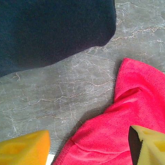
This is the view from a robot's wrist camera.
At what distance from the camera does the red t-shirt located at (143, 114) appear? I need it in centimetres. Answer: 18.8 cm.
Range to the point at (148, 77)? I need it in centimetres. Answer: 18.3 cm.
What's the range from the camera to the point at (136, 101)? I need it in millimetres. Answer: 185 mm.
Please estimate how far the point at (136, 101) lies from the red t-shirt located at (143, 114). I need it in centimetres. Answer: 2.2 cm.
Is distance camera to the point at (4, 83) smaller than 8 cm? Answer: Nope.
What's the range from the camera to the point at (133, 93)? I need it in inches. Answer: 7.2 in.
